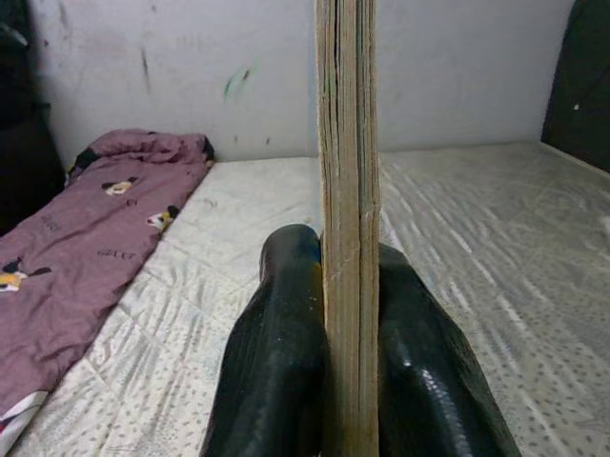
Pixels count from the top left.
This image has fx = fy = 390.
what is distance of the spot at pixel (x=549, y=433) to the camera
Give it in millimetres. Roughly is fine.
About 480mm.
Need the farther of the spot at pixel (x=416, y=202) and the spot at pixel (x=172, y=371) from the camera.
Probably the spot at pixel (x=416, y=202).
Estimate the distance from the camera to the spot at pixel (x=510, y=229). Give it in millimetres. Roughly is fine.
919mm or so.
